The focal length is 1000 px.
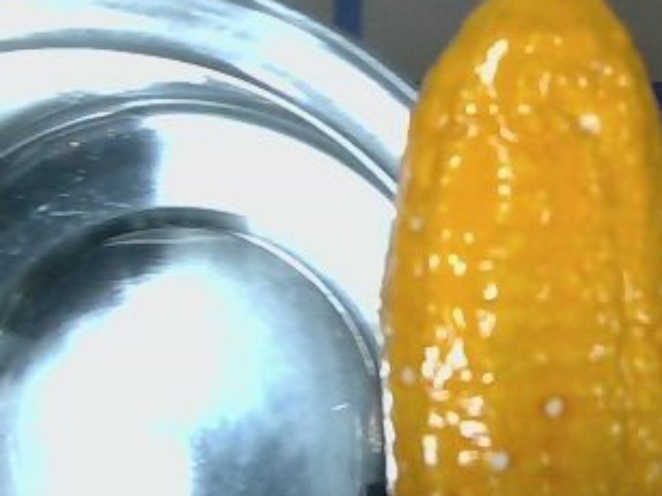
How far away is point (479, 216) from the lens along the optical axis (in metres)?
0.129

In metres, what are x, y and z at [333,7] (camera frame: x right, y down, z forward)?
(0.001, -0.084, 0.348)

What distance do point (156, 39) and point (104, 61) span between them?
0.027 meters

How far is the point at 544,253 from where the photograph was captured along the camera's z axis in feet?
0.416

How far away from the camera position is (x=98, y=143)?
28.8 centimetres

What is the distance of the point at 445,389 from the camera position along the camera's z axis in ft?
0.423

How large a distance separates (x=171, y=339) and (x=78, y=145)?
6.5 cm

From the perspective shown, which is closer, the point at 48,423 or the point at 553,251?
the point at 553,251

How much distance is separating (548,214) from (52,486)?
0.232 meters

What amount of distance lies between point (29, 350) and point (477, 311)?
22.0 centimetres

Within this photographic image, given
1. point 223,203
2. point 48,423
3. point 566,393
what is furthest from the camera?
point 48,423

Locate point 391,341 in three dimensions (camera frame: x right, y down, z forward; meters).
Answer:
(0.008, 0.013, 0.137)

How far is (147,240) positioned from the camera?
309mm

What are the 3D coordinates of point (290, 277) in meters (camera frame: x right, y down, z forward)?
(-0.012, 0.009, 0.304)

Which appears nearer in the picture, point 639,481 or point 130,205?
point 639,481

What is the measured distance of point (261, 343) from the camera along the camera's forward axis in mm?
307

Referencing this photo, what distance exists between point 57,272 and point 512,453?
0.215 m

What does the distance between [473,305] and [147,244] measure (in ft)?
0.640

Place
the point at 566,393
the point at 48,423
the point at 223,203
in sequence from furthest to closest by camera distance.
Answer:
the point at 48,423
the point at 223,203
the point at 566,393

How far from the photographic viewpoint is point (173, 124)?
281 millimetres

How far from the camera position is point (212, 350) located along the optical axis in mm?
309

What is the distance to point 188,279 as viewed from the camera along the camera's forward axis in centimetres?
30.9
